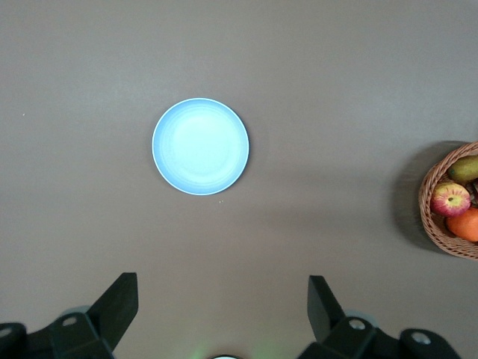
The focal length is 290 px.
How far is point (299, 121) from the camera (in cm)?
60.8
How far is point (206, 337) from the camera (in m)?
0.70
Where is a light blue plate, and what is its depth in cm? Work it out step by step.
Location: (199, 136)
Edge pixels: (152, 146), (248, 146)
Span in the image = 248 - 152 = 96 px
Real span ≈ 19.7 cm
Depth = focal length × real span / span in the image = 290 × 19.7 / 96 = 59.5 cm
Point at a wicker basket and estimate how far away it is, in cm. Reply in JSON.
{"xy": [458, 247], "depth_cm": 60.2}
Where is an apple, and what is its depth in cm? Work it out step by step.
Location: (450, 197)
Edge pixels: (447, 216), (454, 182)
Span in the image = √((454 - 447)² + (216 - 182)²) = 35 px
Real span ≈ 6.8 cm
Depth = focal length × real span / span in the image = 290 × 6.8 / 35 = 56.3 cm
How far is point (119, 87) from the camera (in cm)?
59.6
